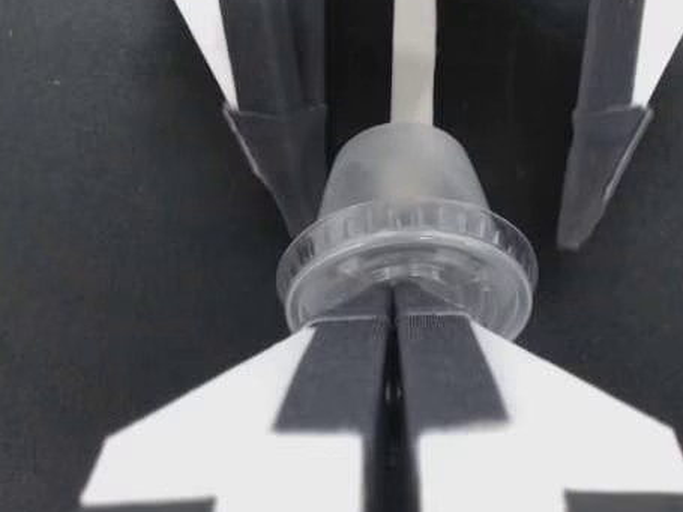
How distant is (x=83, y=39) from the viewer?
0.21 meters

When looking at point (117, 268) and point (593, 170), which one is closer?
point (593, 170)

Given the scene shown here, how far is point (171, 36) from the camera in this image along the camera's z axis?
20.7 centimetres

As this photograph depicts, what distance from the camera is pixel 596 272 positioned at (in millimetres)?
187

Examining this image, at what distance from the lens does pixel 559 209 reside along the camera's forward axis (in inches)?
7.51

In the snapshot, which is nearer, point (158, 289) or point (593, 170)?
point (593, 170)

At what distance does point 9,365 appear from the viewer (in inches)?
7.38

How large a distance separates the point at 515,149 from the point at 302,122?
0.178 feet

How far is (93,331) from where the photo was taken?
0.619ft

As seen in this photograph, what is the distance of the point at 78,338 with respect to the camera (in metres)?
0.19

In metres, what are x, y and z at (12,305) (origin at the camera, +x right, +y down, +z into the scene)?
(-0.064, 0.010, 0.191)

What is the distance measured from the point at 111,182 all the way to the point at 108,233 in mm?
11

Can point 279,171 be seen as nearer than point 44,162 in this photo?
Yes

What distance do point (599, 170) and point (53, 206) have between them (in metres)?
0.11

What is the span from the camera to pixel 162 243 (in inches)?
7.60

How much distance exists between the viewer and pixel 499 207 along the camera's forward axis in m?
0.19

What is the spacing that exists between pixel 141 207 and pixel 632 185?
99 mm

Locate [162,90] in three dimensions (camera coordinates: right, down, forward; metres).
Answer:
(-0.037, -0.035, 0.203)

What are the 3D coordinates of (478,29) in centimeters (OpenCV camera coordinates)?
(2.9, -4.8, 20.3)

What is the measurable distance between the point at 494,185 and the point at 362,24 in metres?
0.04

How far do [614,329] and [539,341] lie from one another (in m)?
0.01
